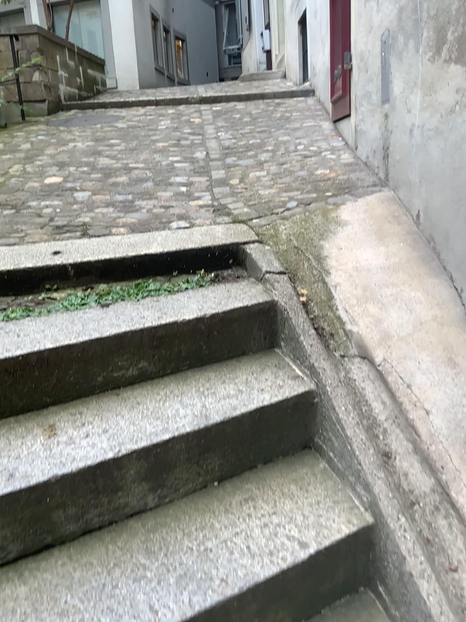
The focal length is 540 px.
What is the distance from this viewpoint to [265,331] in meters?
1.81

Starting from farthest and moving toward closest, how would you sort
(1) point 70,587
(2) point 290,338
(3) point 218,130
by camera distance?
(3) point 218,130 → (2) point 290,338 → (1) point 70,587

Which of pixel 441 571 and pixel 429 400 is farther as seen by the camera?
pixel 429 400

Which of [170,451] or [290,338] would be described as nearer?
[170,451]

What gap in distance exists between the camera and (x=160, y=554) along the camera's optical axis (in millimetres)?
1169

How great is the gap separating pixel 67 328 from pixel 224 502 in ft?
2.09

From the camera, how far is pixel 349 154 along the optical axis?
10.8 ft

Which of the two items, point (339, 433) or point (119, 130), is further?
point (119, 130)

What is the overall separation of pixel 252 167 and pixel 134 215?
0.98m

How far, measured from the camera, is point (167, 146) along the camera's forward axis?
385 cm

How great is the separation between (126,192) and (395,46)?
1464mm

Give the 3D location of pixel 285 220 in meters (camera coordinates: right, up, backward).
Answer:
(0.23, 0.39, -2.35)

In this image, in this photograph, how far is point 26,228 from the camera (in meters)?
2.38

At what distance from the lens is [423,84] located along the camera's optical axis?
1.94 metres

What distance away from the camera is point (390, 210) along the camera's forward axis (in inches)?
90.2

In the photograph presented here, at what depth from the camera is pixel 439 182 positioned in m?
1.85

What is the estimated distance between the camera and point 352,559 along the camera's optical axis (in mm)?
1272

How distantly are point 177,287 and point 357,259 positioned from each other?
658mm

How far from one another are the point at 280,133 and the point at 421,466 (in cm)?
313

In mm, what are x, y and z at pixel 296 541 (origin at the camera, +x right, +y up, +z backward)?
(137, -502, -1199)

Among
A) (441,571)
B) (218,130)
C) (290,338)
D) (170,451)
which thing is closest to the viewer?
(441,571)

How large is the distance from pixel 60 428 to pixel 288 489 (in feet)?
1.91

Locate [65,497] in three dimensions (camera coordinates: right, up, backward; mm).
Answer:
(-373, -415, -1220)
